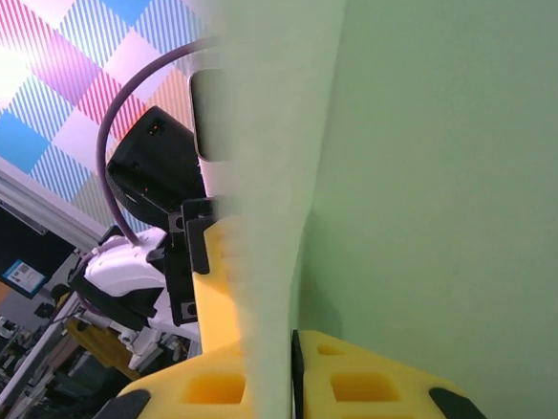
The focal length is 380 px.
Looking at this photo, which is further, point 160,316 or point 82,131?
point 82,131

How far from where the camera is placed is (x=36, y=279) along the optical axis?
822mm

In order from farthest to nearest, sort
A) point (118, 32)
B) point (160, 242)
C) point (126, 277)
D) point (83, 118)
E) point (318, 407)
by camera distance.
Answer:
point (83, 118)
point (118, 32)
point (126, 277)
point (160, 242)
point (318, 407)

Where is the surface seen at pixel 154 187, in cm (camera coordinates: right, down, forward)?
(-8.2, -1.5, 24.6)

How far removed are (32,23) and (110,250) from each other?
463 mm

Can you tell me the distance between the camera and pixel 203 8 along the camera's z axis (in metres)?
0.58

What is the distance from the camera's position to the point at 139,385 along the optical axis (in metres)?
0.07

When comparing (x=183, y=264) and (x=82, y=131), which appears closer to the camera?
(x=183, y=264)

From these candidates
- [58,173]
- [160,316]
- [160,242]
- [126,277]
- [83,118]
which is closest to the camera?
[160,242]

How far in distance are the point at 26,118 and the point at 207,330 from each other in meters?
0.75

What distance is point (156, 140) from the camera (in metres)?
0.24

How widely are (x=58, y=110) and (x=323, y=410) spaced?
0.78 metres

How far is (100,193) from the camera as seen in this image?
29.55 inches

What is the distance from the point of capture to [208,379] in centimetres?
7.1

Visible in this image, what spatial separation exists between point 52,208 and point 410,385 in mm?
870

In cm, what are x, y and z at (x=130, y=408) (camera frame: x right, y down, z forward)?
(-2.3, 3.1, 5.9)

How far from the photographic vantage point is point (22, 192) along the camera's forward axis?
0.77 metres

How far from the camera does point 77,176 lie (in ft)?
2.42

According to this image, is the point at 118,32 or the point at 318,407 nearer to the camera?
the point at 318,407

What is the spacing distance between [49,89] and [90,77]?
84 mm

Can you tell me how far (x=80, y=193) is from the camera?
756 millimetres

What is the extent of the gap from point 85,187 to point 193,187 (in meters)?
0.60

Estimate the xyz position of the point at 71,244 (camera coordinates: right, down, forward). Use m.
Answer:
(-0.478, 0.080, 0.861)
